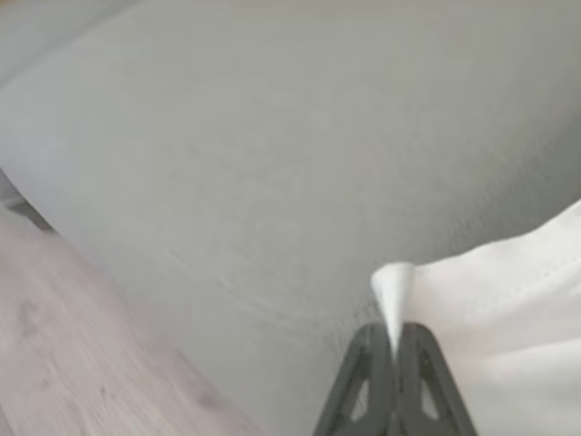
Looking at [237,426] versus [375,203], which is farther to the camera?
[237,426]

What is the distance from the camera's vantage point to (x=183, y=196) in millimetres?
539

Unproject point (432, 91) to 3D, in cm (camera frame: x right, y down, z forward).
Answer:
(11.1, -9.9, 47.3)

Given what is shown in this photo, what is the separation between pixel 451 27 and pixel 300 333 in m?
0.319

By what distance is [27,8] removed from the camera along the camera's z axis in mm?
1771

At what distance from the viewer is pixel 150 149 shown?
2.073 feet

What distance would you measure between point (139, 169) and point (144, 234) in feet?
0.298

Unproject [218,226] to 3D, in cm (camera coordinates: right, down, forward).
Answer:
(-5.3, 0.7, 47.9)

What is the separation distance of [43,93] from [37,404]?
481mm

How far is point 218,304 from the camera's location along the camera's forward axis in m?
0.445

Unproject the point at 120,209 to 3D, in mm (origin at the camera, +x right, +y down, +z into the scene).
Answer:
(-157, -6, 608)

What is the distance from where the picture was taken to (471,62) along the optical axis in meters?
0.483

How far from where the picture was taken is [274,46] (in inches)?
26.46

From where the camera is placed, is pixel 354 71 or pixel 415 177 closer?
pixel 415 177

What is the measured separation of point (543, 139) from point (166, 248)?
12.08 inches

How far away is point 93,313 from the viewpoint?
1143 millimetres

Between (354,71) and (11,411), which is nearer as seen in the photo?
(354,71)

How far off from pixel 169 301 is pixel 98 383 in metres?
0.519

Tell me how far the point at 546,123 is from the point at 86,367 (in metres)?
0.859

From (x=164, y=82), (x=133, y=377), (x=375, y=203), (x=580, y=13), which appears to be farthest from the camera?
(x=133, y=377)

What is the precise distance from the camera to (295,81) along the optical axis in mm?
580

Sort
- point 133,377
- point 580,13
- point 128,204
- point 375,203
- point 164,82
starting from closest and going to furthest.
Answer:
point 375,203
point 580,13
point 128,204
point 164,82
point 133,377

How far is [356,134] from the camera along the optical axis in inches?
18.50
